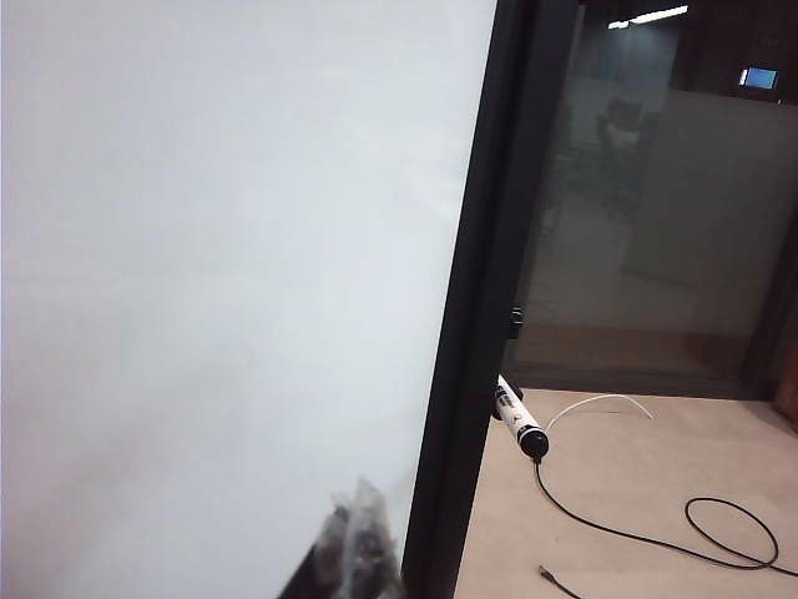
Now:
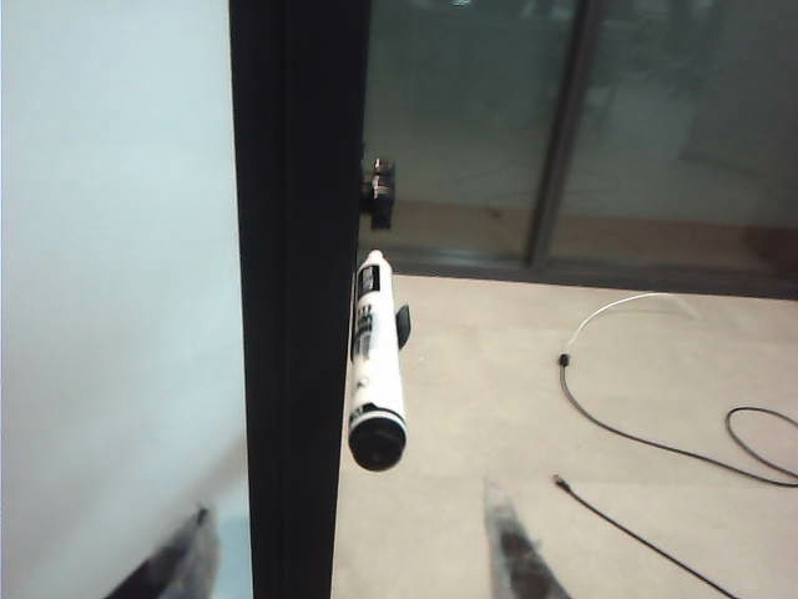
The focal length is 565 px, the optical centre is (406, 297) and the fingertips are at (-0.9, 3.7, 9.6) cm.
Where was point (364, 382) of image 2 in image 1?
[519, 417]
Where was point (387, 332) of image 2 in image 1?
[514, 396]
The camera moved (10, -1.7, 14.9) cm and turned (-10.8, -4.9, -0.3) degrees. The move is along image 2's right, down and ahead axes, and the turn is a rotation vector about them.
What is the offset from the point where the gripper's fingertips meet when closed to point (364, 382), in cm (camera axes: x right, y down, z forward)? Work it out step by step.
Match in image 1: (519, 417)
Lens distortion: small
With the camera's turn undone = (519, 417) rotated by (10.8, 4.9, 0.3) degrees = (567, 311)
Parallax in x = 567 - 364 = 203 px
Pixels from centre = 567 - 406 = 161 px
Depth = (focal length × move right - pixels from centre × move ahead) / parallax = (565 × 10 - 161 × 14.9) / 203 = (5650 - 2398.9) / 203 = 3251.1 / 203 = 16.0 cm
Right of the camera = (x - centre x) × depth / focal length = (364 - 406) × 16.0 / 565 = -1.2 cm
Down from the camera = (y - centre y) × depth / focal length = (382 - 297) × 16.0 / 565 = 2.4 cm
Offset = (right, down, depth) - fingertips = (-1.2, 2.4, 16.0) - (-0.9, 3.7, 9.6) = (-0.3, -1.3, 6.4) cm
If I closed now, would that point be between the fingertips? no
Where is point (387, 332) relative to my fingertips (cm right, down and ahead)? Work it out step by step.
Match in image 1: (514, 396)
Lens distortion: small
With the camera's turn undone = (514, 396) rotated by (10.8, 4.9, 0.3) degrees = (563, 290)
Parallax in x = 563 - 387 = 176 px
Pixels from centre = 563 - 406 = 157 px
Depth = (focal length × move right - pixels from centre × move ahead) / parallax = (565 × 10 - 157 × 14.9) / 176 = (5650 - 2339.3) / 176 = 3310.7 / 176 = 18.8 cm
Right of the camera = (x - centre x) × depth / focal length = (387 - 406) × 18.8 / 565 = -0.6 cm
Down from the camera = (y - centre y) × depth / focal length = (332 - 297) × 18.8 / 565 = 1.2 cm
Offset = (right, down, depth) - fingertips = (-0.6, 1.2, 18.8) - (-0.9, 3.7, 9.6) = (0.3, -2.5, 9.2) cm
If I closed now, would that point be between the fingertips? no
